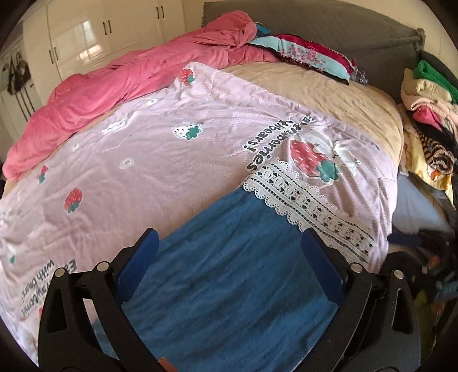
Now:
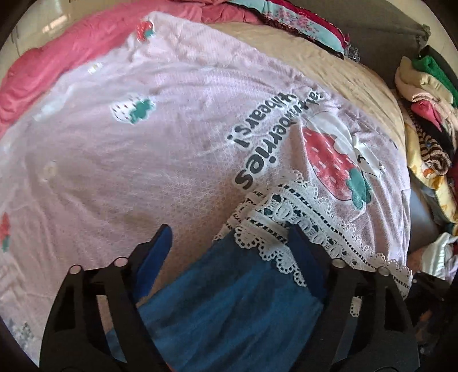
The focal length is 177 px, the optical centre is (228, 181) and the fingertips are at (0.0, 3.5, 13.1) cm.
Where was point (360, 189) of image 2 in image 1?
[329, 171]
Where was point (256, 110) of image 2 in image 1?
[262, 132]
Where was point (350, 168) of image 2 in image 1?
[322, 160]
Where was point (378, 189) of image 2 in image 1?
[347, 173]
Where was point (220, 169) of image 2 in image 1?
[239, 162]
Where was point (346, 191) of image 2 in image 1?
[315, 171]
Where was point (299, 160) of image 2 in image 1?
[285, 156]
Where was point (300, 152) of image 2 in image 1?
[286, 153]
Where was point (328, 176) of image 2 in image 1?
[304, 164]
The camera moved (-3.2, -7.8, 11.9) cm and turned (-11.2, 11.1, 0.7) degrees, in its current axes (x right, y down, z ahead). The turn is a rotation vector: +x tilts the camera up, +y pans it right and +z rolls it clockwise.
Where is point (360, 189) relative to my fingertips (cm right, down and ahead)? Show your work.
Match in image 1: (329, 171)
Lens distortion: too large to triangulate
Depth ≈ 15.4 cm
Right of the camera ≈ 14.4 cm
Down from the camera ≈ 0.8 cm
Offset = (right, down, depth) − fingertips = (14.4, 0.8, 15.4) − (0.0, 3.5, 13.1) = (14.4, -2.7, 2.3) cm
Between the fingers? no
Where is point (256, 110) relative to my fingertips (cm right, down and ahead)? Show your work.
Match in image 1: (262, 132)
Lens distortion: small
With the camera's turn undone = (262, 132) rotated by (11.2, -11.1, -0.7) degrees = (228, 93)
Shift in x = 228 − 256 = -28 px
Pixels from centre = 228 − 228 = 0 px
Depth = (focal length × move right − pixels from centre × move ahead) / shift = (177 × (-3.2) − 0 × 11.9) / (-28) = (-566.4 − 0) / (-28) = -566.4 / (-28) = 20.2 cm
Right of the camera ≈ 3.3 cm
Down from the camera ≈ -8.7 cm
Offset = (right, down, depth) − fingertips = (3.3, -8.7, 20.2) − (0.0, 3.5, 13.1) = (3.3, -12.2, 7.1) cm
Between the fingers? no
